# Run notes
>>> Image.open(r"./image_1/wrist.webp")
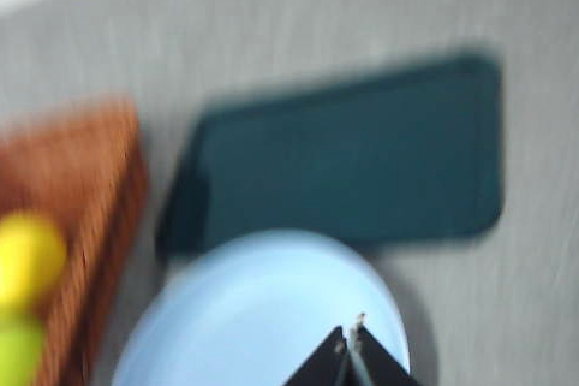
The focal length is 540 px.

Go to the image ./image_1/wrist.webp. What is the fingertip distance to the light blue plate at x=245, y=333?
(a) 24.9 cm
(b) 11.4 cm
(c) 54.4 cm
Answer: a
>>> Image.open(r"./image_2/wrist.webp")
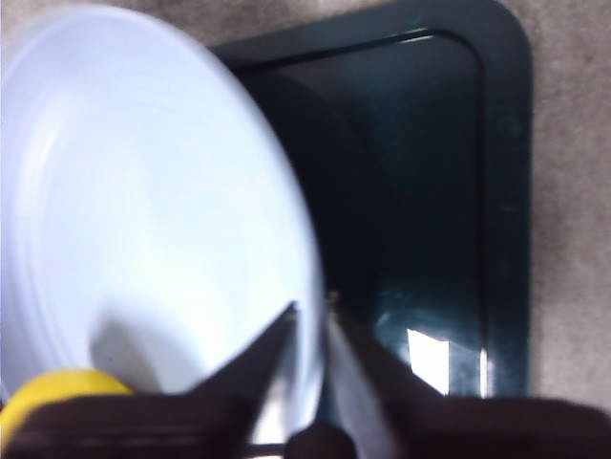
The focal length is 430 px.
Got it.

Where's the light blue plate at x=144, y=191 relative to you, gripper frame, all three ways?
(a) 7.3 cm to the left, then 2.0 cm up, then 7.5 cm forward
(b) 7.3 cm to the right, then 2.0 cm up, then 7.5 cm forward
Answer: a
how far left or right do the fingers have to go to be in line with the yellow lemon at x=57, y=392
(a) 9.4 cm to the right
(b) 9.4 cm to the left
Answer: b
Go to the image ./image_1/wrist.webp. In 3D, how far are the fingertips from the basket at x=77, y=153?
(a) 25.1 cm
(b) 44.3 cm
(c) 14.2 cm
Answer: b
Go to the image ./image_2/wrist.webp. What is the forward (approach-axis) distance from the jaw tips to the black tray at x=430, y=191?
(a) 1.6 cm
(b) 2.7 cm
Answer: b
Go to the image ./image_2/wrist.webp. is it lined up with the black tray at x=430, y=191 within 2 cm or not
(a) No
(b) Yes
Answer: a
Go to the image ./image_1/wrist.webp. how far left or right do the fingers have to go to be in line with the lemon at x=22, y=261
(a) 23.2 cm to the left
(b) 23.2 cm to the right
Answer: a
